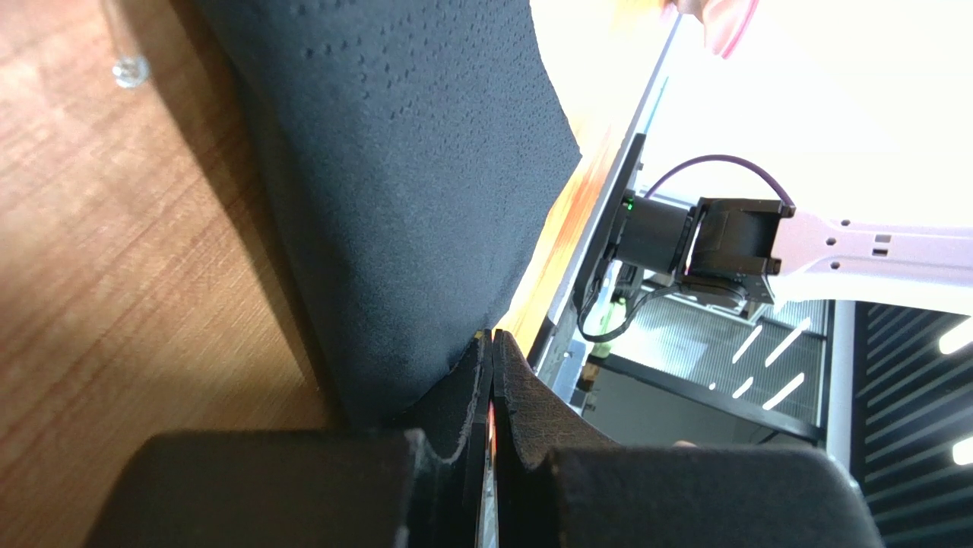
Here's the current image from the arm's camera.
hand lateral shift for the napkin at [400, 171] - left: 1.2 centimetres
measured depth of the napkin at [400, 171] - 6.8 centimetres
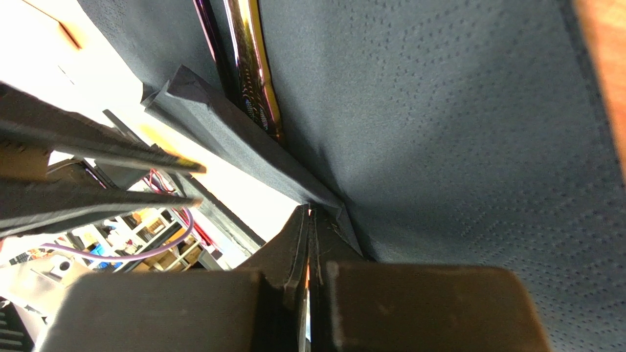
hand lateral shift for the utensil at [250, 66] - left: 1.8 centimetres
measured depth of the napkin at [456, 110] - 6.3 centimetres
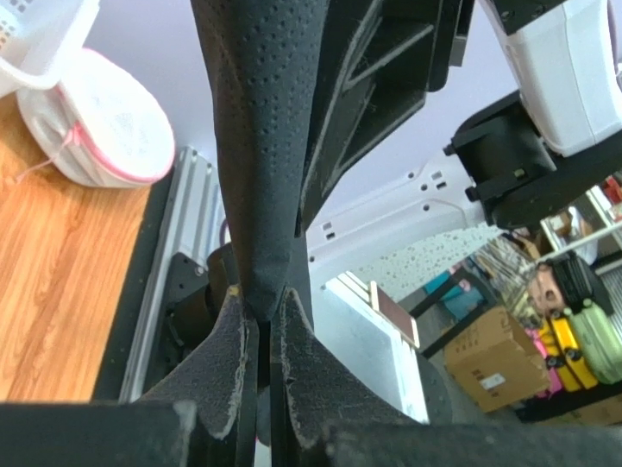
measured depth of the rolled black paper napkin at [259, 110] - 8.8 centimetres
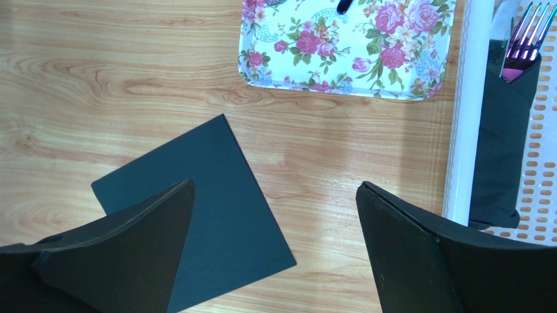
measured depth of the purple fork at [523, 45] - 27.2 centimetres
